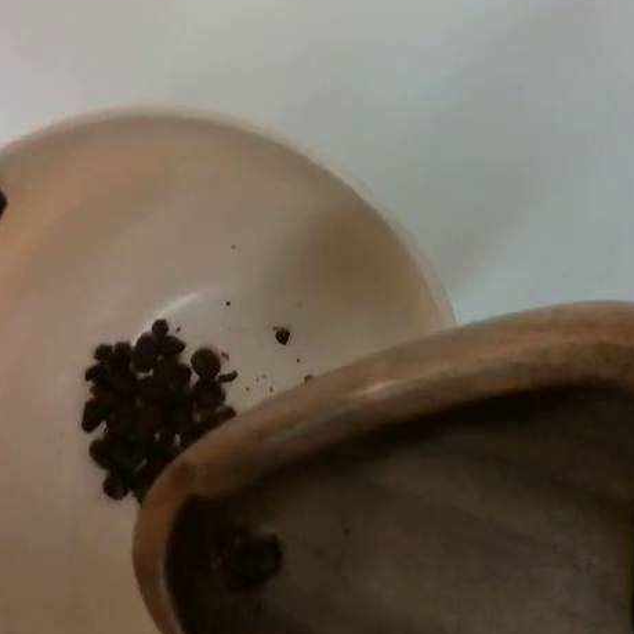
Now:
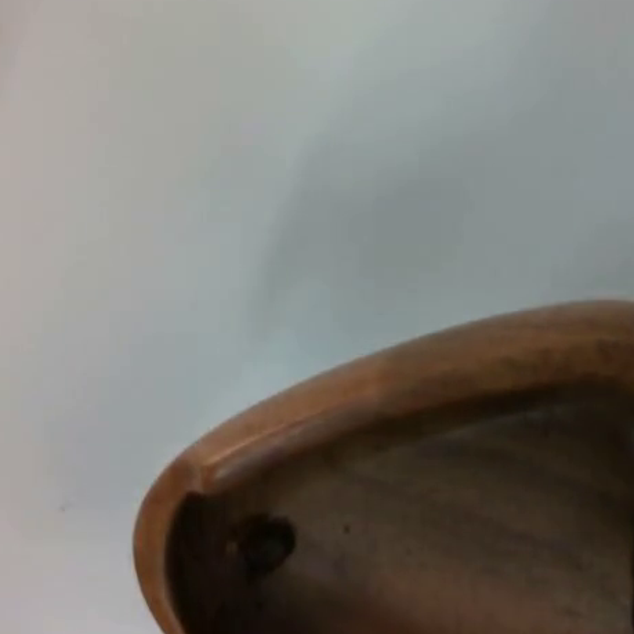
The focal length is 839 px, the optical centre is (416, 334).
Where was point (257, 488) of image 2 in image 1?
moved
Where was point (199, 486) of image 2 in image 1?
moved
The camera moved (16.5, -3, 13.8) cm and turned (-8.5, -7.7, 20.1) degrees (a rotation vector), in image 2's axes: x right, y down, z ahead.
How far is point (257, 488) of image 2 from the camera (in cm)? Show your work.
Match in image 1: it moved, so can't triangulate
Depth ≈ 13.4 cm
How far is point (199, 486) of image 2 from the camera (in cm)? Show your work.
Match in image 1: it moved, so can't triangulate
Depth ≈ 12.9 cm
